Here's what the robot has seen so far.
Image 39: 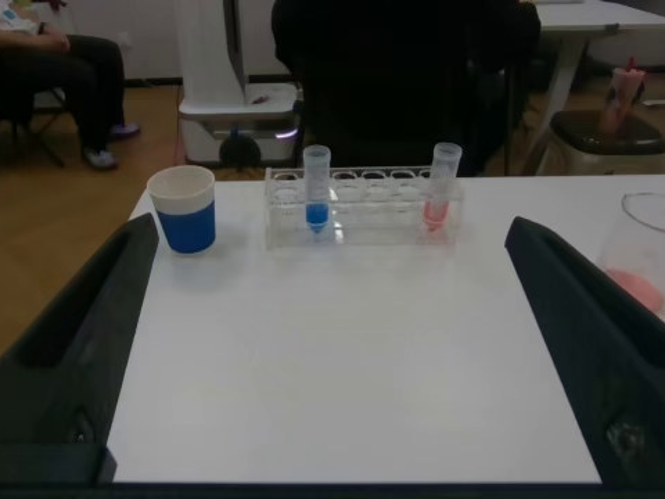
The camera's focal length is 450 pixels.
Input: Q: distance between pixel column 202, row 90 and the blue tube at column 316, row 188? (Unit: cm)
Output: Approximately 175.4 cm
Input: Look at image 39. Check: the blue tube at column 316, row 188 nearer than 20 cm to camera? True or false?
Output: False
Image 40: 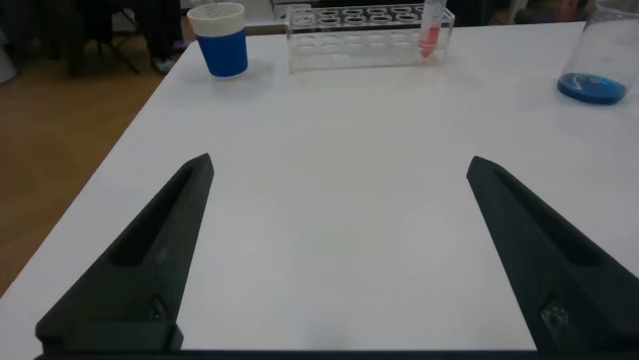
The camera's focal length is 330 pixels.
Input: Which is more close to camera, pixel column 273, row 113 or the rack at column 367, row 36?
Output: Pixel column 273, row 113
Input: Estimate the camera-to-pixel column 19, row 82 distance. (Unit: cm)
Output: Approximately 211.4 cm
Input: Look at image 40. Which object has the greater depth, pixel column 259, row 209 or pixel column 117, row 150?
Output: Pixel column 117, row 150
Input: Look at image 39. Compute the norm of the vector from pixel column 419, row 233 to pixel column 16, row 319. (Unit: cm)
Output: Approximately 141.2 cm
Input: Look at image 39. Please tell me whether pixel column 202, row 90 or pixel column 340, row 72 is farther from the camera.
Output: Pixel column 202, row 90
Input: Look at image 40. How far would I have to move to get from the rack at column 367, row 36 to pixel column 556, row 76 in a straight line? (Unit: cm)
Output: Approximately 27.6 cm
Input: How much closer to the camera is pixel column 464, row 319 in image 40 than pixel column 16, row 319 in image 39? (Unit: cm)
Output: 114.8 cm
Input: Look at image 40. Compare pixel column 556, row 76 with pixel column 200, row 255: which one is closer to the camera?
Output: Pixel column 200, row 255
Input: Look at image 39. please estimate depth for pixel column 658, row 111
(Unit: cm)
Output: Approximately 286.6 cm
